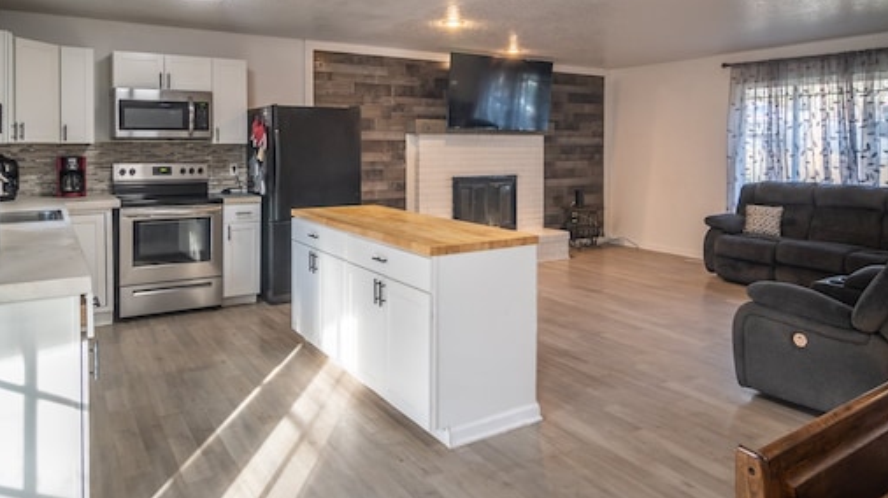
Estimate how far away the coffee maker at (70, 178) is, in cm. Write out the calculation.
Edge pixels: (71, 155), (71, 197)
True size: about 33.2 cm
Size in the image = 197 - 155 = 42 px
Focal length: about 630 px
Distance from the camera = focal length * true size / size in the image = 630 * 33.2 / 42 = 498.0 cm
